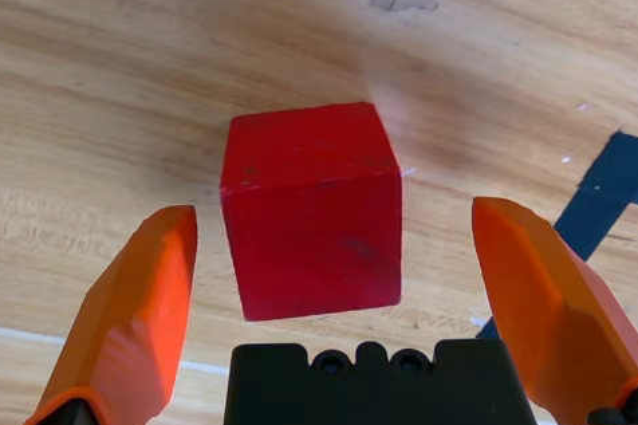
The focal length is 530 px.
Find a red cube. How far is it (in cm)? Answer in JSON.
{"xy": [311, 188], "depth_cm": 11.1}
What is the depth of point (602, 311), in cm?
9.4
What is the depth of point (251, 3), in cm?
13.2
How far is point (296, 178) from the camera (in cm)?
11.2
